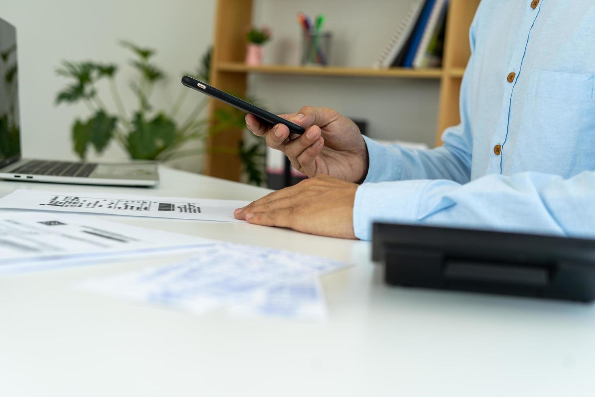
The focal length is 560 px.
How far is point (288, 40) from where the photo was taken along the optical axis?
9.90 ft

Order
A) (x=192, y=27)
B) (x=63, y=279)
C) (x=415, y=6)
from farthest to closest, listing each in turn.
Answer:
(x=192, y=27) → (x=415, y=6) → (x=63, y=279)

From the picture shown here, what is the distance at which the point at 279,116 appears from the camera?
2.93 ft

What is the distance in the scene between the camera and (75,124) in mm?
2439

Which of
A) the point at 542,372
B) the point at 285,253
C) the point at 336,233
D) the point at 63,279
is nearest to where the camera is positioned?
the point at 542,372

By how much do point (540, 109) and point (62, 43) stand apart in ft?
7.76

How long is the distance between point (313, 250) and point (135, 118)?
7.42 ft

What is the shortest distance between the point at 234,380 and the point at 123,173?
0.93 m

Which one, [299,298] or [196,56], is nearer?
[299,298]

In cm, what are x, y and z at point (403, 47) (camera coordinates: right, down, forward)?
(45, -65, 238)

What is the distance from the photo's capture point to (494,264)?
41 cm

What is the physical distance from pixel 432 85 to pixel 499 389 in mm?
2499

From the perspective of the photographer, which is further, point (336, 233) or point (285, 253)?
point (336, 233)

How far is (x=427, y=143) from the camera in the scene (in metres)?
2.71

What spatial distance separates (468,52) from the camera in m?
2.27

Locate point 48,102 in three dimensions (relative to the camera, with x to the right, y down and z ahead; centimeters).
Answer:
(-119, -46, 266)

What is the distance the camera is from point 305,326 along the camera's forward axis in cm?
36

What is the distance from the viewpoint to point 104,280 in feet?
1.34

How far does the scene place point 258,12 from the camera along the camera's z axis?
307cm

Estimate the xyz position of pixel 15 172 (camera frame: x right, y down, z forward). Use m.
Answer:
(-0.54, -0.05, 1.07)

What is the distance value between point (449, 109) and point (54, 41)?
184cm

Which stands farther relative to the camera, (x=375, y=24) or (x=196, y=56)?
(x=196, y=56)

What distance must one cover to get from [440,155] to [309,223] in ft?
2.06
